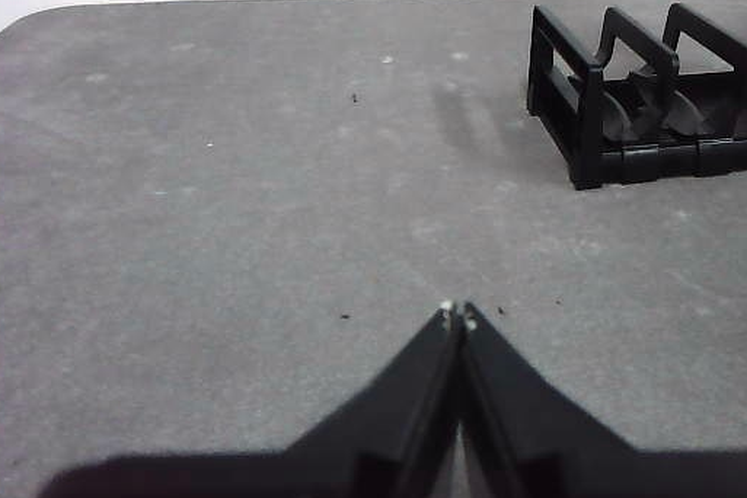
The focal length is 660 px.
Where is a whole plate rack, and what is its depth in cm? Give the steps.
Location: (653, 124)
Edges: (716, 25), (722, 174)
Apparent span = √((722 − 716)² + (174 − 25)²) = 149 px
Real span ≈ 9.4 cm
Distance from the camera = focal length × real span ÷ apparent span = 660 × 9.4 ÷ 149 = 41.6 cm
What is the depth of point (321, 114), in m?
0.492
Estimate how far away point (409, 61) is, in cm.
58.1
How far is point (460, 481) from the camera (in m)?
0.241
